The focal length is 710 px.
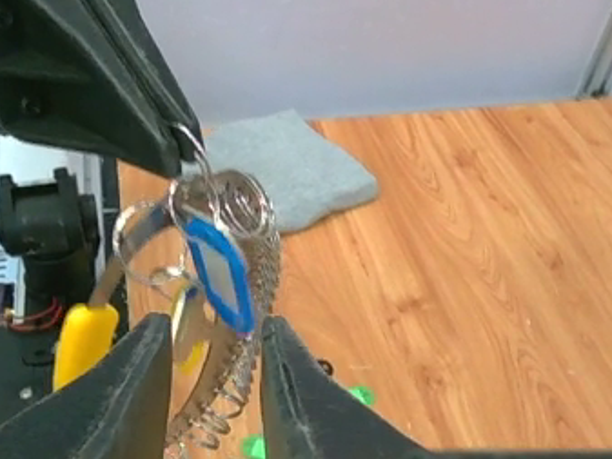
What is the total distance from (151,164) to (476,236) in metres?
0.66

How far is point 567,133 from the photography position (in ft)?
3.19

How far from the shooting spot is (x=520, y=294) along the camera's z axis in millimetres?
758

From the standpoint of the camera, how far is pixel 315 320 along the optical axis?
706mm

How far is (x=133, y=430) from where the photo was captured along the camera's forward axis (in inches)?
3.87

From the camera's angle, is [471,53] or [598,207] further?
[471,53]

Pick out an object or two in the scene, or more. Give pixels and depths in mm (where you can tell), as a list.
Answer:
- blue-tagged key (215,273): 193 mm
- coil (236,356)

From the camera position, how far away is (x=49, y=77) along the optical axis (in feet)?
0.68

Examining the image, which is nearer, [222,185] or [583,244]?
[222,185]

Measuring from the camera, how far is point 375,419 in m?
0.09

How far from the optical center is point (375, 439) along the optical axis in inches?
3.27

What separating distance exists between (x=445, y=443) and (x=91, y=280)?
0.37 meters

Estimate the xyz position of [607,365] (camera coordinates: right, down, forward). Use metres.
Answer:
(0.289, 0.132, 0.703)

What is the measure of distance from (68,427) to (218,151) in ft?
2.55

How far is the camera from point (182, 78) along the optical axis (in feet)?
3.03

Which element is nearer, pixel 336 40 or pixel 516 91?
pixel 336 40

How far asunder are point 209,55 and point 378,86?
0.25 metres

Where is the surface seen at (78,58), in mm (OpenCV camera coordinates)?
(-64, -48, 195)
